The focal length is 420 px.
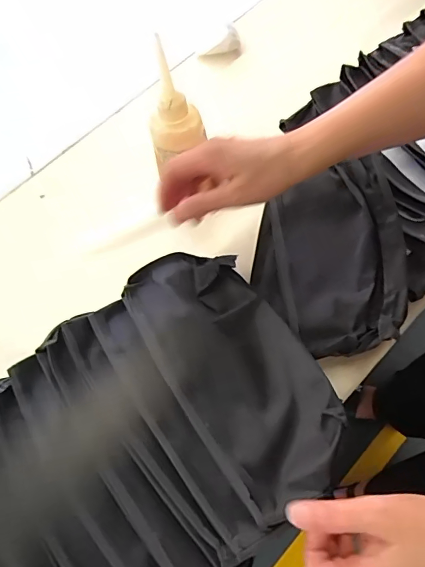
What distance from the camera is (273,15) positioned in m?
0.624

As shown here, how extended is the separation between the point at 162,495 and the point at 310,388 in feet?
0.483

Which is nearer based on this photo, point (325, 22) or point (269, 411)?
point (269, 411)

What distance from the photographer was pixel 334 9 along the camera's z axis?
637 mm

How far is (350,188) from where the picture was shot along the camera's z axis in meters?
0.432

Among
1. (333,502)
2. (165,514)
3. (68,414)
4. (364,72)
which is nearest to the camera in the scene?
(333,502)

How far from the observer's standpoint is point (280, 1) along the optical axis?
24.96 inches

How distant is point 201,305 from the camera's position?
39.8cm

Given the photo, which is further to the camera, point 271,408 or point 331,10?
point 331,10

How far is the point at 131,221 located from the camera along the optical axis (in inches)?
20.87

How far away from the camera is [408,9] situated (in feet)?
2.094

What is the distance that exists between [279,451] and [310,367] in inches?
2.83

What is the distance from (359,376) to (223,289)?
15.3cm

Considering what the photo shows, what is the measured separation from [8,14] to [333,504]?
0.966 metres

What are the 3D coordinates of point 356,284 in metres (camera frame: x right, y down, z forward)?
(0.142, 0.001, 0.415)

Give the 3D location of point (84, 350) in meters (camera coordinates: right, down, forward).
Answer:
(-0.117, 0.062, 0.383)

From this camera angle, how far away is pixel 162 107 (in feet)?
1.340

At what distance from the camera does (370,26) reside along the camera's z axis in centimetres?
63.0

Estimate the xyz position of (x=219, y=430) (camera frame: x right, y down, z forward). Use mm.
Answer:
(6, 119, 339)

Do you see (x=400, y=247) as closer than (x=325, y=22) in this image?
Yes

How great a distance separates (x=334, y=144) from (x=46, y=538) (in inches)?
15.31

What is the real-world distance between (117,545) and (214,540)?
0.074m

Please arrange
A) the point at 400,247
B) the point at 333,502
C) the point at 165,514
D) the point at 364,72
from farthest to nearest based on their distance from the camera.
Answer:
1. the point at 364,72
2. the point at 400,247
3. the point at 165,514
4. the point at 333,502
